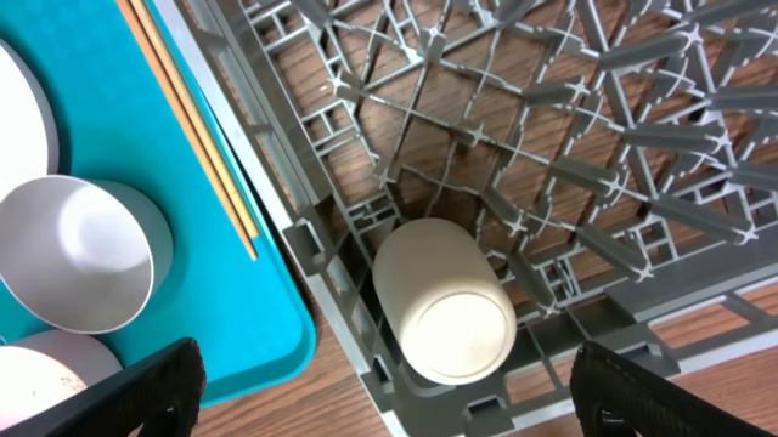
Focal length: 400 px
**Lateral offset, tool tip to the cup at pixel (85, 231) (inches)? Number only. Use signs: + is right.**
-9.7

**What's the z-distance of the cup at pixel (85, 231) from the camera (inches)? Number only.**
12.6

